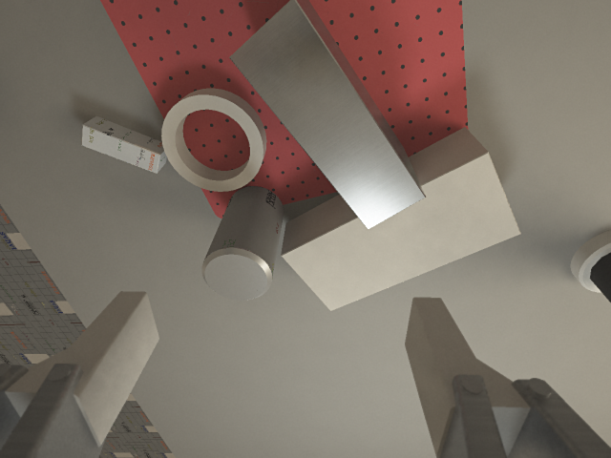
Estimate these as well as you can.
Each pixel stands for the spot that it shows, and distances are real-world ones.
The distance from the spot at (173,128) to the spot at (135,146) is 47 mm.
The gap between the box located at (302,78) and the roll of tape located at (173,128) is 45 mm.
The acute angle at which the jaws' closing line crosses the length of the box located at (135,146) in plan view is 24°.
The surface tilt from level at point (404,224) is 0°.
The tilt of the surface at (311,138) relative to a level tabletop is 0°.
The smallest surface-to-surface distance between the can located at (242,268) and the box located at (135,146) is 81 mm.
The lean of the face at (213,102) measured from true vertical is 90°.
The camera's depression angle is 54°.
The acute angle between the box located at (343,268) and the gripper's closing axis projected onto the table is 33°.
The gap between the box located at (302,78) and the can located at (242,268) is 90 mm.
